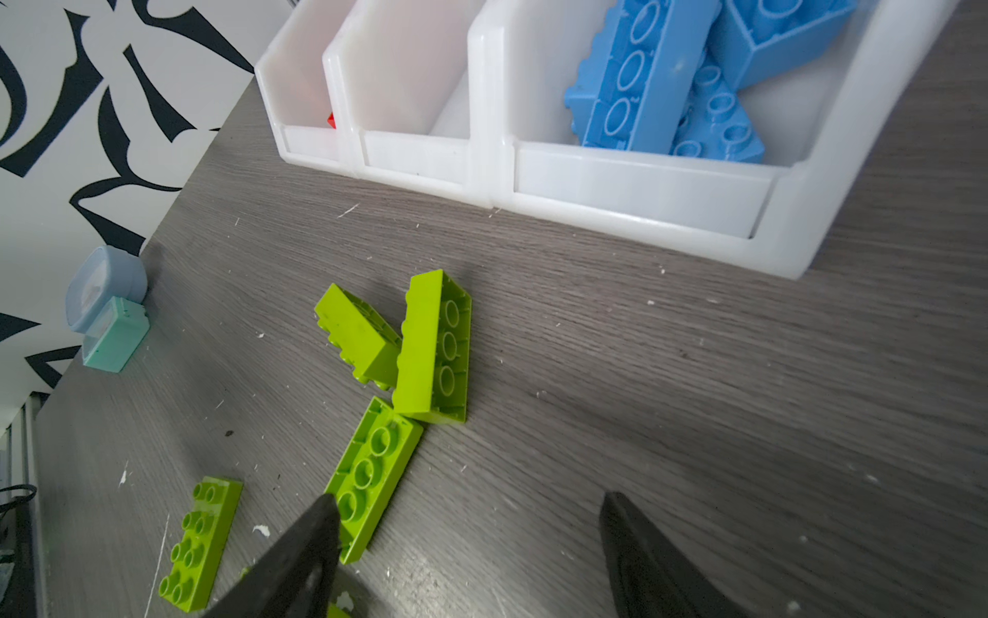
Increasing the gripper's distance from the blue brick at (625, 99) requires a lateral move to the left.
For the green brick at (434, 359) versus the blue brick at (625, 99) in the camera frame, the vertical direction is down.
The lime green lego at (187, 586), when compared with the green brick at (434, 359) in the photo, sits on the left.
